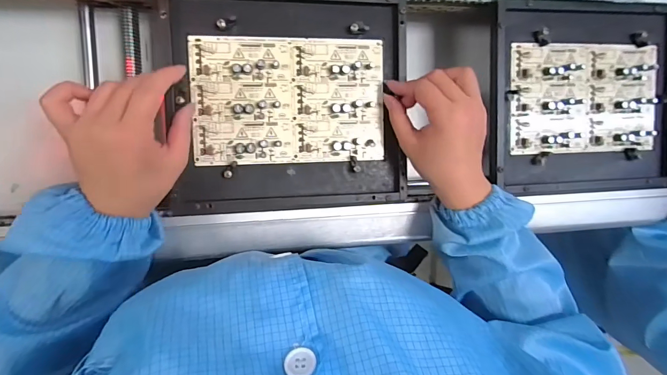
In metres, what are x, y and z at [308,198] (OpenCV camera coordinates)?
(-0.029, 0.012, 0.413)

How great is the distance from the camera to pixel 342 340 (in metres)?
0.248

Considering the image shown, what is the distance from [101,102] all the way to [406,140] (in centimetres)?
28.3

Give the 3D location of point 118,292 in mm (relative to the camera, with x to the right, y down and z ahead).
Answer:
(-200, 97, 341)

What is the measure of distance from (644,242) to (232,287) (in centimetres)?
55.9

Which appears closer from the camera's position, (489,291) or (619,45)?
(489,291)

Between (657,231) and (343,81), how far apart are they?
1.599ft

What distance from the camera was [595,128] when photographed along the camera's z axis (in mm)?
470

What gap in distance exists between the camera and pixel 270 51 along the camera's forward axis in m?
0.384

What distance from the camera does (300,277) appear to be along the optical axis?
0.281 metres

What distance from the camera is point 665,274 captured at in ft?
1.612

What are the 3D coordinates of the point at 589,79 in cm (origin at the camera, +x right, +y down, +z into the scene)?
(32.6, -13.8, 46.2)

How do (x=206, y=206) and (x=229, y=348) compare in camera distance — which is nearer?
(x=229, y=348)

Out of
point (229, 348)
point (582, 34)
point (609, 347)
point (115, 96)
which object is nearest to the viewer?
point (229, 348)

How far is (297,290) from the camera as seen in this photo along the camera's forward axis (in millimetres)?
272

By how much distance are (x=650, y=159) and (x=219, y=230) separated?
0.560 m

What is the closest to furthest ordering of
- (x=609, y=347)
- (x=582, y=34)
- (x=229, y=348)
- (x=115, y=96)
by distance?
(x=229, y=348)
(x=115, y=96)
(x=609, y=347)
(x=582, y=34)

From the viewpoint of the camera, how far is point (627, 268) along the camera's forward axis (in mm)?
533

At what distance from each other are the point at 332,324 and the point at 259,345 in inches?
1.97

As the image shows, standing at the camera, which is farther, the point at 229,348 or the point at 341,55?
the point at 341,55

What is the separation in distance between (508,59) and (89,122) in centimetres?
44.7

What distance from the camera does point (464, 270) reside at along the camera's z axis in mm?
400

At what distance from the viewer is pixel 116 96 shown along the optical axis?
0.298 meters
